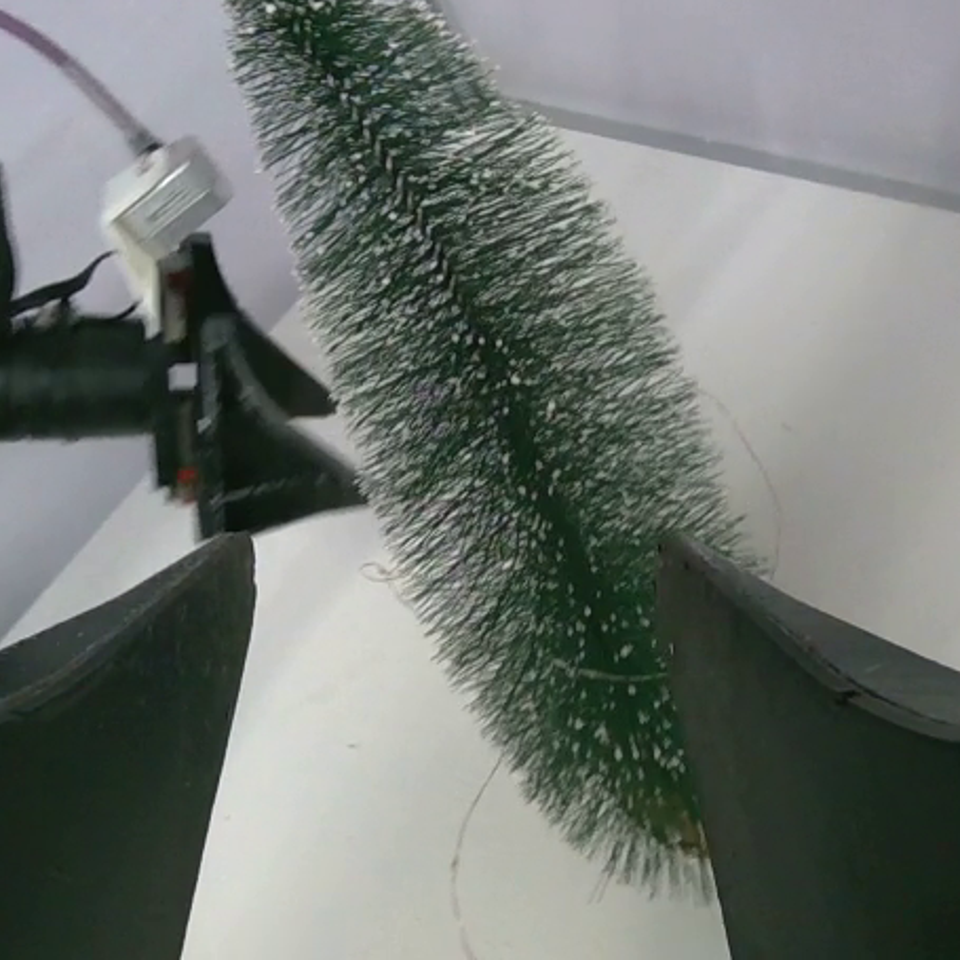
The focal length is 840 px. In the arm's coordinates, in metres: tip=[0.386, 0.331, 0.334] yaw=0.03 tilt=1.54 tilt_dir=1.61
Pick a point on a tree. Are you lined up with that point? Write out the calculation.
Tree: pixel (515, 395)
Going straight down, the gripper lands at: (639, 763)
Gap right in the image: about 0.002 m
Gap up in the image: about 0.069 m
Image right, in the arm's axes = (cos(yaw), sin(yaw)) = (cos(0.03), sin(0.03)) = (1.000, 0.030)
Image up, in the arm's axes = (-sin(yaw), cos(yaw)) = (-0.030, 1.000)
Move = gap right * image right + gap up * image up = 0.002 * (1.000, 0.030) + 0.069 * (-0.030, 1.000) = (0.000, 0.069) m
Target = tip + move = (0.386, 0.331) + (0.000, 0.069) = (0.386, 0.400) m
Length of the move = sqrt(0.000^2 + 0.069^2) = 0.069 m
Lined up (within 0.02 m)? 0.069 >= 0.02, so no
